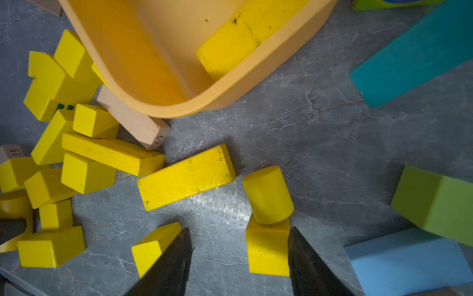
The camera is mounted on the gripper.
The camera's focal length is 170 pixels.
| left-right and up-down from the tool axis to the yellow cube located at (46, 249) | 198 millimetres left and 79 millimetres down |
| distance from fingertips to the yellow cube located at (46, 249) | 217 millimetres |
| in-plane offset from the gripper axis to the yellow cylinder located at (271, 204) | 22 millimetres right and 4 millimetres up |
